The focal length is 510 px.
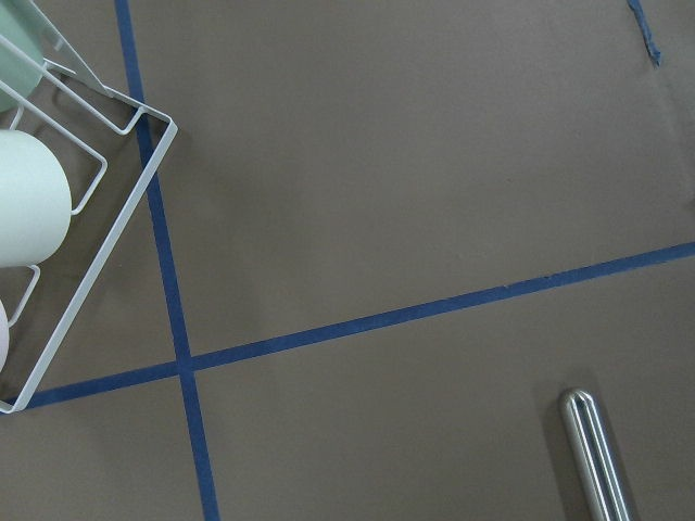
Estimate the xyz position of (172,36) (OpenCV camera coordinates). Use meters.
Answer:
(-0.134, -0.174, 0.386)

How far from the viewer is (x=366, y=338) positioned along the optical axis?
1.171ft

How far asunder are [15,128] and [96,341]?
0.553 ft

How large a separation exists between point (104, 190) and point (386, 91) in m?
0.220

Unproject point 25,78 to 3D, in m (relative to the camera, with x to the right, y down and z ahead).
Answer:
(-0.190, -0.109, 0.295)

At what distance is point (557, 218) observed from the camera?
377 millimetres

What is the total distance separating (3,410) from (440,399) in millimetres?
290

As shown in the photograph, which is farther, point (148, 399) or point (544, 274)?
point (544, 274)

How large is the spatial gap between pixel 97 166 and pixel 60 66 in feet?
0.260

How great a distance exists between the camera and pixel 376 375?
0.353 m

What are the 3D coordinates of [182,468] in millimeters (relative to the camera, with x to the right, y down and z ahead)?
(-111, 137, 338)

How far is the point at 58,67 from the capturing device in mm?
370

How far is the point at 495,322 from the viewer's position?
36.3cm

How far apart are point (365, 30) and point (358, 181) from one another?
12.2 centimetres

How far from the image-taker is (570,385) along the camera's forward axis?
0.358 meters

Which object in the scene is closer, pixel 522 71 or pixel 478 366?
pixel 478 366

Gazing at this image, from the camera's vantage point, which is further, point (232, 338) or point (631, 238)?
point (631, 238)

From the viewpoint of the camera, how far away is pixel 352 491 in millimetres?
341

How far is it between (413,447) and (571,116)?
27.5 cm

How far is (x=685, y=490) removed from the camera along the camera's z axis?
13.77 inches

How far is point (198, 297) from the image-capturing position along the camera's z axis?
0.356 m
